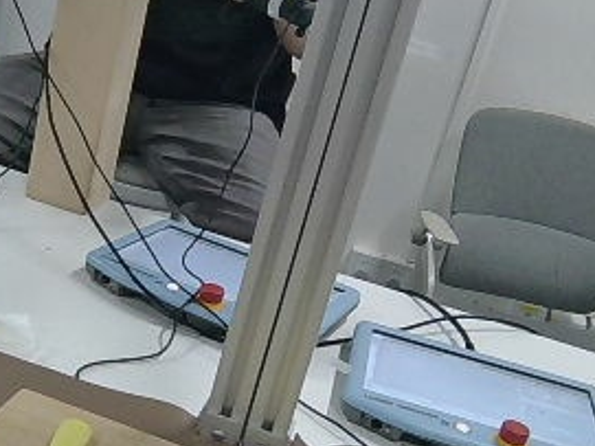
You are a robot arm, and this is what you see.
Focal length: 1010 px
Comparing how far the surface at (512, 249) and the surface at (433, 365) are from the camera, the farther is the surface at (512, 249).
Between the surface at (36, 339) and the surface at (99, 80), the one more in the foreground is the surface at (36, 339).
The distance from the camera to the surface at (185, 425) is 74.6 cm.
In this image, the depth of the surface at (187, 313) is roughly 113.6 cm.
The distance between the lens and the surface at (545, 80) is 252.9 cm.
